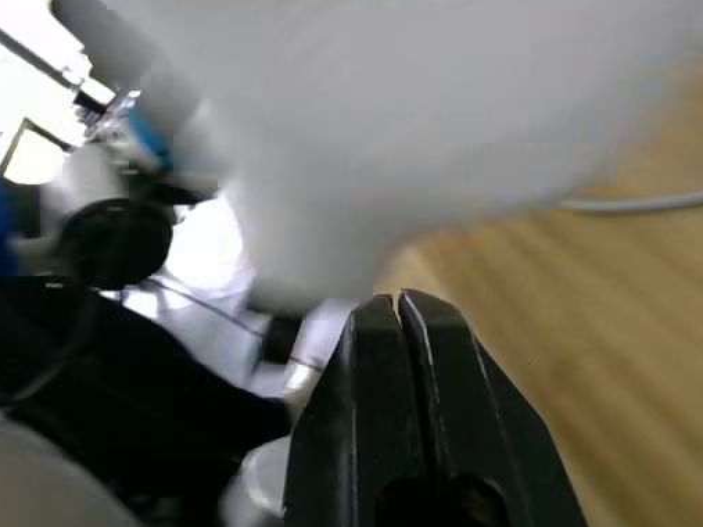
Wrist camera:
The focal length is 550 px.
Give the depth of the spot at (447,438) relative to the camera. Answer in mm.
63 millimeters
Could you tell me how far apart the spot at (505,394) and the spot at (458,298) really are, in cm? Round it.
33 centimeters
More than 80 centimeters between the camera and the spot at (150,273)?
No
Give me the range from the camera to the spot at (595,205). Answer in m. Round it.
0.35 meters
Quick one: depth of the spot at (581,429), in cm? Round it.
29 centimeters
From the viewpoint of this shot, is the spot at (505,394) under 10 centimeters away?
Yes
